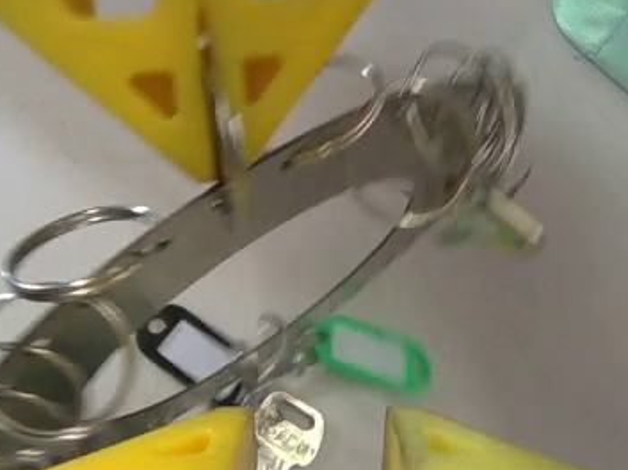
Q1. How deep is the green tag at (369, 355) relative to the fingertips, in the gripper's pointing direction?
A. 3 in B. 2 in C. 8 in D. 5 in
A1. D. 5 in

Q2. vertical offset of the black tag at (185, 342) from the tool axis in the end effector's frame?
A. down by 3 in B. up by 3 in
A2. A. down by 3 in

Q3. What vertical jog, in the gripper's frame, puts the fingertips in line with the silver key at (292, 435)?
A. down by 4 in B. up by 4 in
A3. A. down by 4 in

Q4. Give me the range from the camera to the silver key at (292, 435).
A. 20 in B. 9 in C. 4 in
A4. B. 9 in

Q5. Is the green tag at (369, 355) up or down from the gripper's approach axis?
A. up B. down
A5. B. down

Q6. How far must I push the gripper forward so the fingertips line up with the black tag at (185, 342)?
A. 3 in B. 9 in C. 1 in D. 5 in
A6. D. 5 in

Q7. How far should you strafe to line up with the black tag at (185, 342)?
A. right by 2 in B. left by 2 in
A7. B. left by 2 in

